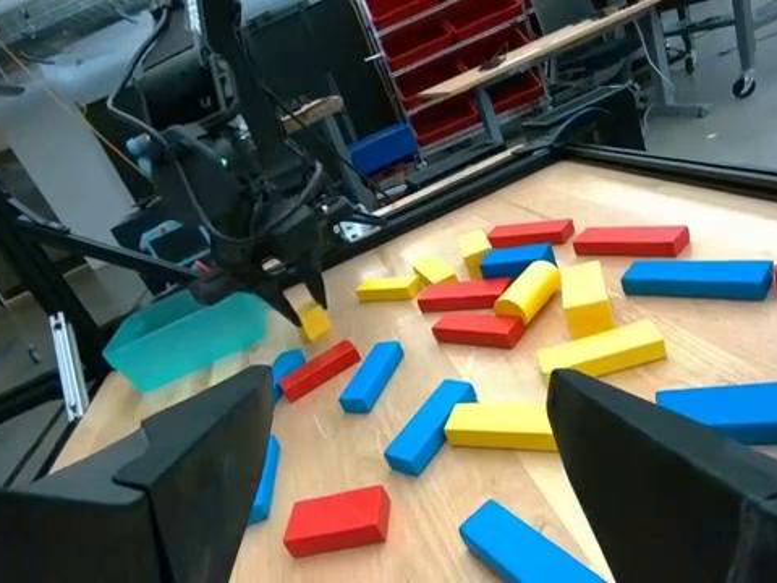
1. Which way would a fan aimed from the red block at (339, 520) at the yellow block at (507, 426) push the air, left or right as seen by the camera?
right
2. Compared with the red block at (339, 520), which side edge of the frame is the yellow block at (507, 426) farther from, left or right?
left
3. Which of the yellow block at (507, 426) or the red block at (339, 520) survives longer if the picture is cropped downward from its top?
the red block
